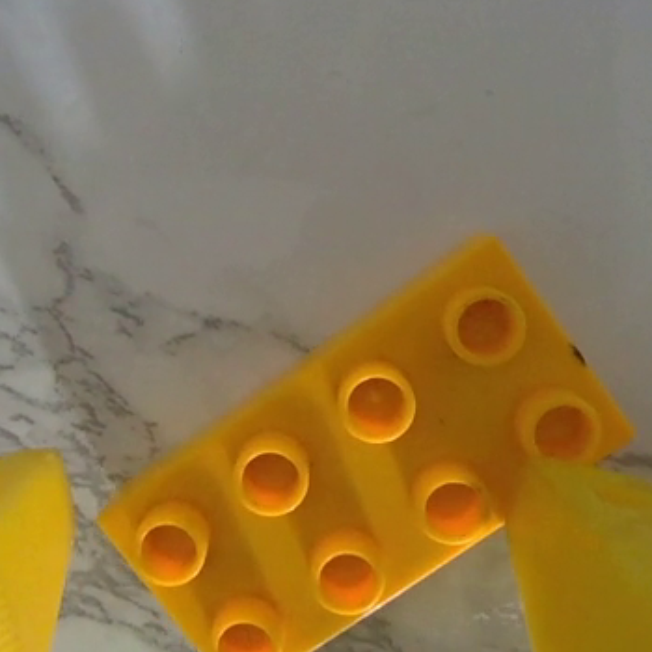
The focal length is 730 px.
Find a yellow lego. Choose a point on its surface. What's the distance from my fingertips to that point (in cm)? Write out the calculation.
Where the fingertips would meet: at (291, 490), depth ≈ 9.5 cm
Yellow lego: at (371, 462), depth ≈ 9.1 cm
Ahead = object depth - fingertip depth = 9.1 - 9.5 = -0.4 cm
Right of the fingertips ≈ 1.0 cm
Down from the fingertips ≈ -0.5 cm
Straight-line distance = sqrt(ahead^2 + right^2 + down^2) = sqrt((-0.4)^2 + 1.0^2 + (-0.5)^2) = 1.2 cm
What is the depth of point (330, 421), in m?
0.09
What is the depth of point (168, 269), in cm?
10.1
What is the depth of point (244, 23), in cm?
9.7
